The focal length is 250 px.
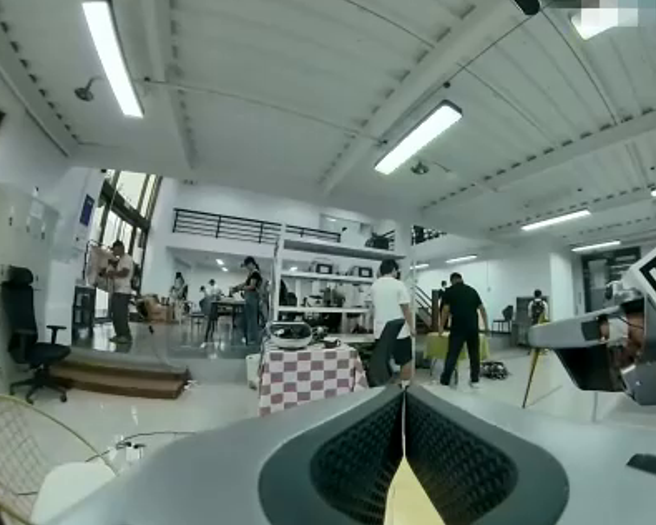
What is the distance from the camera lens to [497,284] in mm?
4400

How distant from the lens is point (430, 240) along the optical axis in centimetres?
509.4

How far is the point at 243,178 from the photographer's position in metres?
3.682

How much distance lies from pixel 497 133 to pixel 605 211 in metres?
3.257

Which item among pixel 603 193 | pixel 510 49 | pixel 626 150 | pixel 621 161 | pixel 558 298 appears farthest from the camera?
pixel 558 298

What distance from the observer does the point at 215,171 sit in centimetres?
357.4

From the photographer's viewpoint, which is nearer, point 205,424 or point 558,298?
point 205,424

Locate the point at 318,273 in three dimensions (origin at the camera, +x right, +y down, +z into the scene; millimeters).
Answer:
(-138, 145, 3460)

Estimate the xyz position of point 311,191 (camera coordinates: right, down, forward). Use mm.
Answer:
(-284, -1104, 3975)

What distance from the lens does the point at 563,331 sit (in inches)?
7.11

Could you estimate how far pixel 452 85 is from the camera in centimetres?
173.6

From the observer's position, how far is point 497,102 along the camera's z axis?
5.688ft

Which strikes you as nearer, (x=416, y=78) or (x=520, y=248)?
(x=416, y=78)

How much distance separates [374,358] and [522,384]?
2.514 m

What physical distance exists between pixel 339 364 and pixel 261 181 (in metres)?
2.999

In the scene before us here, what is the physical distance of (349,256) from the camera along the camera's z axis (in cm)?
384.2

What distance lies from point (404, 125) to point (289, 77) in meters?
1.237

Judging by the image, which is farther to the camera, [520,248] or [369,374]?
[520,248]

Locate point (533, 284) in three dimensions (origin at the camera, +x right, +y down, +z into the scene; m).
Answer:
(3.954, 0.441, 3.778)

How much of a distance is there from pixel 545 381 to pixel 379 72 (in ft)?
13.913

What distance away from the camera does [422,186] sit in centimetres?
370.0

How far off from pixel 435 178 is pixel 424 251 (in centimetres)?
218.1

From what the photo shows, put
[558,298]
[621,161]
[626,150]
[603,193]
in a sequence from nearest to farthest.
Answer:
[626,150], [621,161], [603,193], [558,298]
